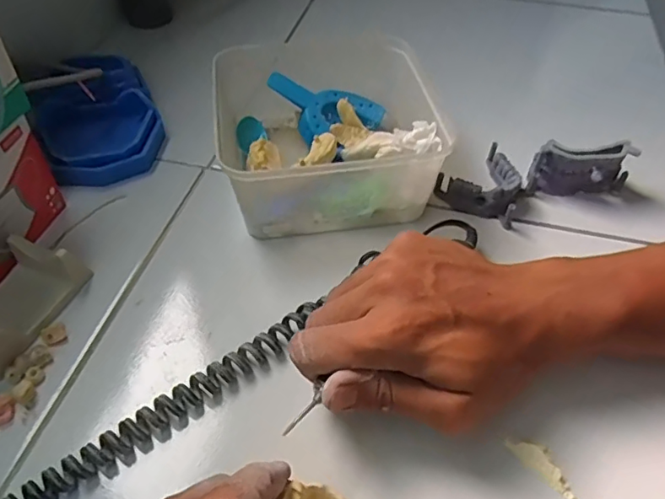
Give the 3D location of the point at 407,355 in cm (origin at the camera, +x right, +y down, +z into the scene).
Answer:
(3.6, 5.1, 26.5)

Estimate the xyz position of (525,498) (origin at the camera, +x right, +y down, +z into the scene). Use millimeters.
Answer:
(98, 127, 281)

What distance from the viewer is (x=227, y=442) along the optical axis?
1.024ft

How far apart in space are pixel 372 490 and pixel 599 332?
14.8cm

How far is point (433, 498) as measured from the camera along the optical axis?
0.278 m

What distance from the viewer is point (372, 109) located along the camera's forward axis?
1.540 ft

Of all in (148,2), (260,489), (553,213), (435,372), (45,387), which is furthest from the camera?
(148,2)

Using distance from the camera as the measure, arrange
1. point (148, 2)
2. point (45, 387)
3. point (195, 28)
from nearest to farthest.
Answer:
point (45, 387) → point (148, 2) → point (195, 28)

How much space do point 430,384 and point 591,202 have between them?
24.8 cm

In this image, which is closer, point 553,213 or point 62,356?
point 62,356

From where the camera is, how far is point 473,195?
0.418m

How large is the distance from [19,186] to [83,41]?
27.9 cm

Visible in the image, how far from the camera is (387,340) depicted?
0.865 ft

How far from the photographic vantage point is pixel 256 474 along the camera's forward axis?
21.8 cm

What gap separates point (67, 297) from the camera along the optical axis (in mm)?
358

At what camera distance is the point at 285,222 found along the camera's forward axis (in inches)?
15.44

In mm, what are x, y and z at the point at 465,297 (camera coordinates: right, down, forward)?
(69, 25, 284)

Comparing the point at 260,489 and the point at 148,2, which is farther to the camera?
the point at 148,2

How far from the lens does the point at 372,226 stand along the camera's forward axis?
405 mm

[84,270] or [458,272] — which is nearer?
[458,272]

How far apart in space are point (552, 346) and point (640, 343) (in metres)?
0.055

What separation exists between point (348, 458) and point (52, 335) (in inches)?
7.76

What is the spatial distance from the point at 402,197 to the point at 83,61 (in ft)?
1.061
